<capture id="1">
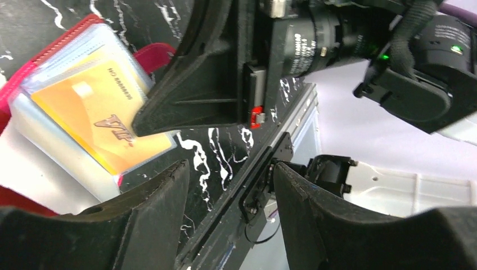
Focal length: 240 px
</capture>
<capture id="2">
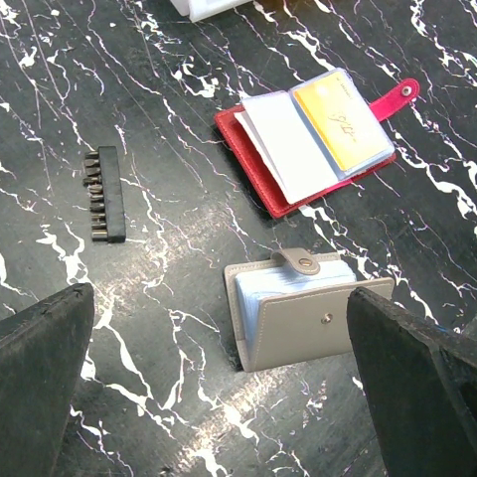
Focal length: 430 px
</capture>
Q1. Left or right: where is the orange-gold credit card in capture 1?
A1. left

